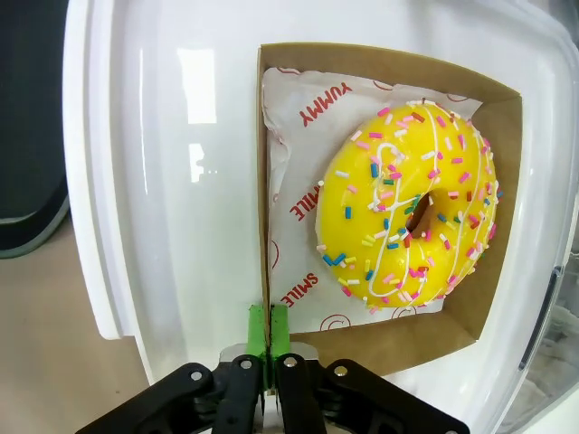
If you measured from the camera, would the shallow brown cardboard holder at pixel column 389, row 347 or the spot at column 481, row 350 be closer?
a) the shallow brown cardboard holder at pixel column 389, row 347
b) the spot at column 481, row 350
a
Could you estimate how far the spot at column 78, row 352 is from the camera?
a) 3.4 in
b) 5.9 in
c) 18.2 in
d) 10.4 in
b
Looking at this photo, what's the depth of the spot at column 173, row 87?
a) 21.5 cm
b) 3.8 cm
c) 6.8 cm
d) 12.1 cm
d
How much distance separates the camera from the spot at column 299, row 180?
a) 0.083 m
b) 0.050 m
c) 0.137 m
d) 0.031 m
c
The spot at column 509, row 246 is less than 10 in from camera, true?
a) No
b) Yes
b
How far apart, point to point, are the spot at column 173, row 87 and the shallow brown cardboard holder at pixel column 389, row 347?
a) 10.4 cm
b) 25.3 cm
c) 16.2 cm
c
